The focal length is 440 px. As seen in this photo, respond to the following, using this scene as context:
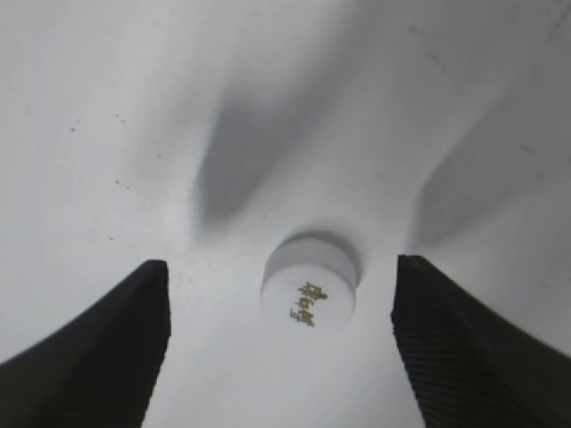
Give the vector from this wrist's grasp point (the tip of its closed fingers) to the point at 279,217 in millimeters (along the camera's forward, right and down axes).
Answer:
(11, -1, -20)

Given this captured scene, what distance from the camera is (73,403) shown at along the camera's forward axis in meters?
0.069

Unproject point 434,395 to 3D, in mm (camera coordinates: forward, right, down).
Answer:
(96, 32, 43)

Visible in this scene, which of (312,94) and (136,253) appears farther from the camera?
(136,253)

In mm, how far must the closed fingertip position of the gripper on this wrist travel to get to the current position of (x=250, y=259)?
23

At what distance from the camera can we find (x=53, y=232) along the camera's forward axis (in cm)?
14.6

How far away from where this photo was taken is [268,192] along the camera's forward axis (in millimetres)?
129

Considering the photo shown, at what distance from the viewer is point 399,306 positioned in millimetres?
117

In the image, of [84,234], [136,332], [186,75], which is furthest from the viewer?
[84,234]

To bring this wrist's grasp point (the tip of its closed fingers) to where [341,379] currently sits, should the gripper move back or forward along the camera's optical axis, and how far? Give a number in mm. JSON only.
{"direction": "forward", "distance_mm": 38}

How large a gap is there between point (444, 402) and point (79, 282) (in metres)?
0.124

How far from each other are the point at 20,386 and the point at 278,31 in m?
0.090

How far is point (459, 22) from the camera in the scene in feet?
0.338

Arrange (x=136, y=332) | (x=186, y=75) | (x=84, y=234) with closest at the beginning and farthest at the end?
(x=136, y=332) → (x=186, y=75) → (x=84, y=234)

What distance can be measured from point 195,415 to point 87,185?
0.104 metres

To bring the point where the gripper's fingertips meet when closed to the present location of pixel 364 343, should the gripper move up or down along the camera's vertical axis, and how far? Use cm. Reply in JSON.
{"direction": "down", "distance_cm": 2.4}

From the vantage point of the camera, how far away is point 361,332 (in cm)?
14.8

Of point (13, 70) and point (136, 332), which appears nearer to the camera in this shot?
point (136, 332)

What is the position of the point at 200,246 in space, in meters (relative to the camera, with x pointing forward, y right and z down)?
(0.141, -0.028, 0.016)

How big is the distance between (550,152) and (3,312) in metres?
0.191

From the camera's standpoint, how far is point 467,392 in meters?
0.079

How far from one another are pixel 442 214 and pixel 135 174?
0.091 m

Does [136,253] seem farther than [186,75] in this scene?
Yes

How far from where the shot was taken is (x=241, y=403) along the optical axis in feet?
0.563

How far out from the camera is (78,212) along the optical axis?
142 millimetres

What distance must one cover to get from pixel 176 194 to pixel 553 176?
0.347 ft

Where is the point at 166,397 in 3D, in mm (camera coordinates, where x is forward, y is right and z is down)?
(176, -48, 79)
